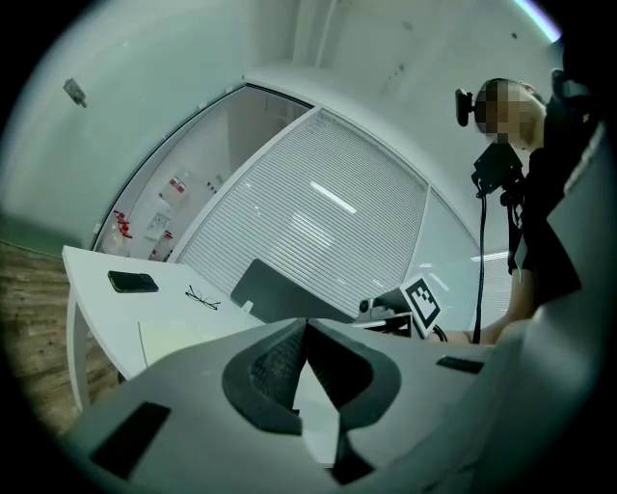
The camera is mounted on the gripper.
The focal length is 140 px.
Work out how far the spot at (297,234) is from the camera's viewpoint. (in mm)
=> 809 millimeters from the camera.
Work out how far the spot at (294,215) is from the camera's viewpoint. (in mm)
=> 827 millimeters from the camera.
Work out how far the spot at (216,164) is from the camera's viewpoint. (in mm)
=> 1807 millimeters from the camera.
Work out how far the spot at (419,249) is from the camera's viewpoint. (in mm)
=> 944 millimeters from the camera.
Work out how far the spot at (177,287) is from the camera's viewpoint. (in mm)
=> 413 millimeters from the camera.
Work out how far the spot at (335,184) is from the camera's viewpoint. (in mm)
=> 914 millimeters from the camera.
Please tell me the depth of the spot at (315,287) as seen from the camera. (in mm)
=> 774 millimeters or so.
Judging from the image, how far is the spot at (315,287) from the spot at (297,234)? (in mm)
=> Roughly 306 millimeters in a straight line.
